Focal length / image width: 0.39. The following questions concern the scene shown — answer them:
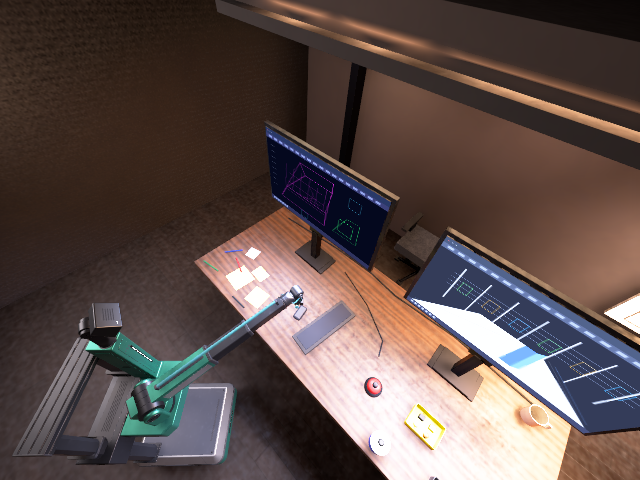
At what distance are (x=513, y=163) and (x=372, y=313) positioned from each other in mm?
1472

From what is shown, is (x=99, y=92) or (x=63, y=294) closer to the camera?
(x=99, y=92)

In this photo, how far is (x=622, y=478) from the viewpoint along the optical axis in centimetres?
200.1

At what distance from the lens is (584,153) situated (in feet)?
5.358

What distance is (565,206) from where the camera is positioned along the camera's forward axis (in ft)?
6.044

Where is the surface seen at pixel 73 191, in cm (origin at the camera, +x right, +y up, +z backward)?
(-222.0, 43.7, -242.2)

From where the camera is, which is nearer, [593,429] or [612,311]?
[593,429]

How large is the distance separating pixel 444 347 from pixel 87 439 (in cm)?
194.5

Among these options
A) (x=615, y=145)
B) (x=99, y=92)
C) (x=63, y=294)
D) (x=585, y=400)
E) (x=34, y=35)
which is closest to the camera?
(x=615, y=145)

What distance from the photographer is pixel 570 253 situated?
197.3 centimetres

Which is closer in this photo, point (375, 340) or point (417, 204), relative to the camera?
point (375, 340)

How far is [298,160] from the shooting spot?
1.630 metres

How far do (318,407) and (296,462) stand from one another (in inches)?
14.85

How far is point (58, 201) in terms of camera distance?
93.80 inches

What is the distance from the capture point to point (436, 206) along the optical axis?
2551 millimetres

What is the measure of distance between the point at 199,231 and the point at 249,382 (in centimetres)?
186.8

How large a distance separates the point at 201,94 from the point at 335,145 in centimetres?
148.1

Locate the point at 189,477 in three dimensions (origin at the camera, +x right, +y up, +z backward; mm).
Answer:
(-902, -1642, -1859)

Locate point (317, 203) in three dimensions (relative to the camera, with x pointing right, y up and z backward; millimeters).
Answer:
(-16, 235, -1733)

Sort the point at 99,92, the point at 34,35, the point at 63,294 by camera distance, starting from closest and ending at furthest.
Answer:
the point at 34,35, the point at 99,92, the point at 63,294

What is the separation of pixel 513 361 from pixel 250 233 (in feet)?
6.439

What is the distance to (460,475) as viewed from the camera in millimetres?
1383

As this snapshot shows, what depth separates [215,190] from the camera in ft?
11.742
